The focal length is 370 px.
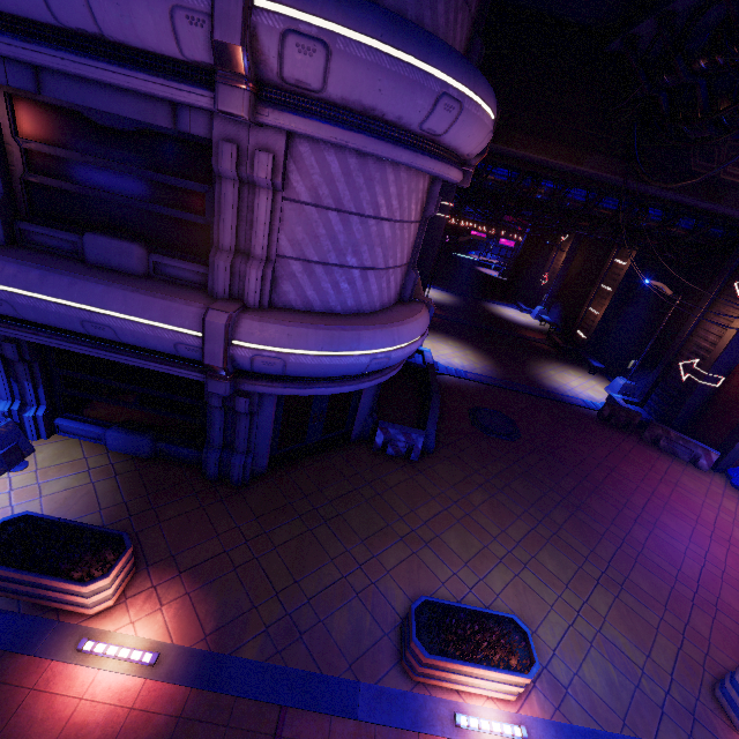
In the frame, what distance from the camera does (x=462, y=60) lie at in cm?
578

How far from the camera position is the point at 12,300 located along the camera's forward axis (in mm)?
6566

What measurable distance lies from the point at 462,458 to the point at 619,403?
11.3 meters

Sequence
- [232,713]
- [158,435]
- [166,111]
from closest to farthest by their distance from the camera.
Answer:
[232,713] → [166,111] → [158,435]

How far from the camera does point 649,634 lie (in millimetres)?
8180

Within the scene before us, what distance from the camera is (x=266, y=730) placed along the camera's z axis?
543cm

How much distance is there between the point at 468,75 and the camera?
19.4ft

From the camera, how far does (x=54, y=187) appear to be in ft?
22.7

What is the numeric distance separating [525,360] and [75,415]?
21.0 m

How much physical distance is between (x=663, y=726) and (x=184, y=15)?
13.5m

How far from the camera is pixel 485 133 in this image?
716cm

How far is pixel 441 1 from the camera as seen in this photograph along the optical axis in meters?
5.96

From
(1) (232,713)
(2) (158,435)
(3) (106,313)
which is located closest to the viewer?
(1) (232,713)

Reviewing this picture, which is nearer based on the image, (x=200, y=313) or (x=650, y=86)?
(x=200, y=313)

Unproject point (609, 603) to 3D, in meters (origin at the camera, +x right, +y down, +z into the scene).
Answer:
(5.61, 5.47, 8.65)

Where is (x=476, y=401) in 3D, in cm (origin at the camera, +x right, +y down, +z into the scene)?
(463, 138, 1602)

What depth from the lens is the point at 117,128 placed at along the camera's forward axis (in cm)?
633

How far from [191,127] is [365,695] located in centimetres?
970

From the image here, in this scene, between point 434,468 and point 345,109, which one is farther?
point 434,468

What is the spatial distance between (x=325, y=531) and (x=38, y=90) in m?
9.80

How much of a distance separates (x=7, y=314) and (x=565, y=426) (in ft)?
58.8

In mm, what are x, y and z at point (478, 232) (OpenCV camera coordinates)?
(17802, -22323, 60281)

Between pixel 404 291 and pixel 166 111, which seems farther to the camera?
pixel 404 291
